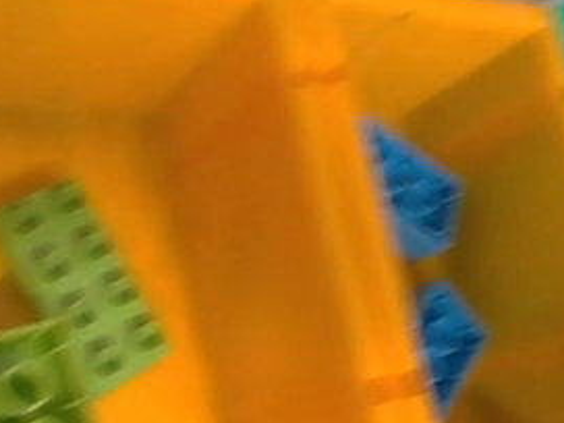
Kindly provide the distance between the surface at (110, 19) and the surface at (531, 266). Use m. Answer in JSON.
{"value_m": 0.179}
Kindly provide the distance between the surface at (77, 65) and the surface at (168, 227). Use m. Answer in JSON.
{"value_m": 0.063}
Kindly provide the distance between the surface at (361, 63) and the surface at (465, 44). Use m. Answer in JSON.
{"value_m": 0.039}
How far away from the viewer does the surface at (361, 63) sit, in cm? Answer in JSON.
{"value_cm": 29.2}
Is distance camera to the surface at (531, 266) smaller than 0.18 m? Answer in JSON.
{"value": false}
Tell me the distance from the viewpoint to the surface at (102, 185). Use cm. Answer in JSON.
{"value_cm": 26.8}
